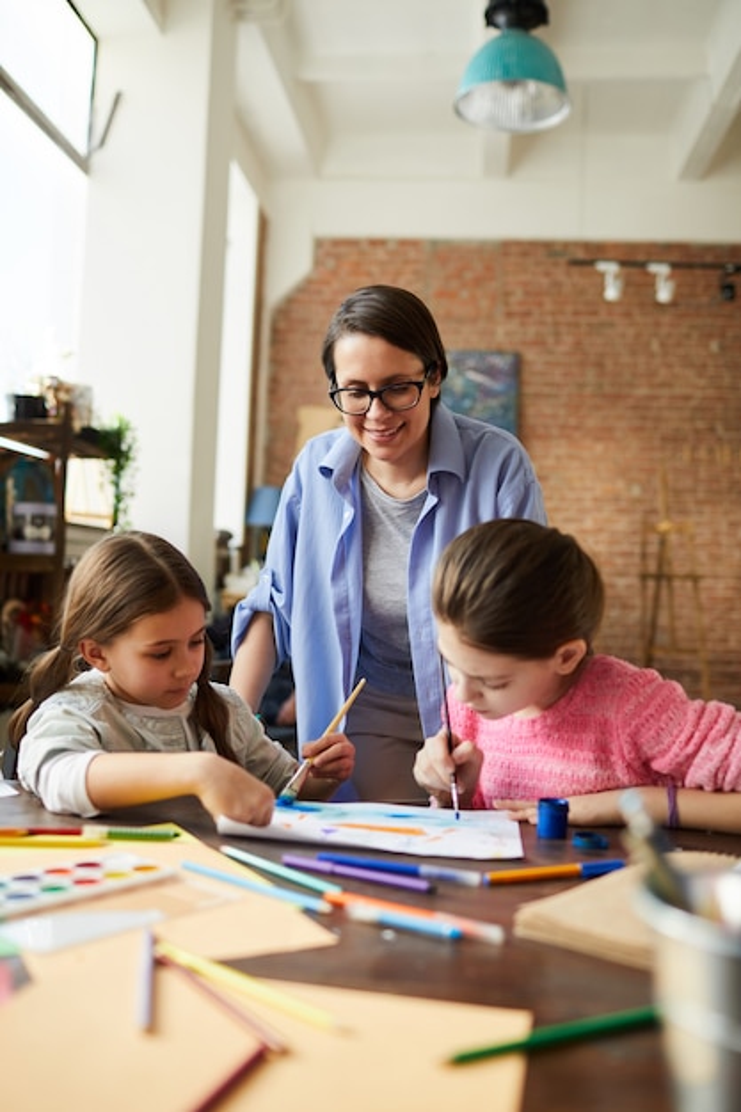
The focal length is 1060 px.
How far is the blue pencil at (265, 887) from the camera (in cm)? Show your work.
Edges: (181, 866), (331, 911)
True size parallel to the image plane: about 13.1 cm
Size in pixels = sqrt((331 - 181)^2 + (911 - 866)^2) = 157 px
Distance from the camera = focal length * true size / size in pixels = 1060 * 13.1 / 157 = 88.4 cm
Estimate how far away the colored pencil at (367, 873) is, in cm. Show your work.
Edges: (282, 858), (434, 889)
True size parallel to the image plane: about 14.0 cm
Size in pixels = sqrt((434 - 282)^2 + (889 - 858)^2) = 155 px
Distance from the camera = focal length * true size / size in pixels = 1060 * 14.0 / 155 = 95.7 cm
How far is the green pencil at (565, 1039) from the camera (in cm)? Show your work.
Edges: (448, 1059), (657, 1013)
True size parallel to the image plane: about 12.2 cm
Size in pixels = sqrt((657 - 448)^2 + (1059 - 1013)^2) = 214 px
Distance from the camera = focal length * true size / size in pixels = 1060 * 12.2 / 214 = 60.4 cm
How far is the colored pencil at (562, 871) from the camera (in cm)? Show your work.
Edges: (483, 878), (625, 866)
True size parallel to the image plane: about 13.5 cm
Size in pixels = sqrt((625 - 483)^2 + (878 - 866)^2) = 143 px
Distance from the camera = focal length * true size / size in pixels = 1060 * 13.5 / 143 = 100.1 cm
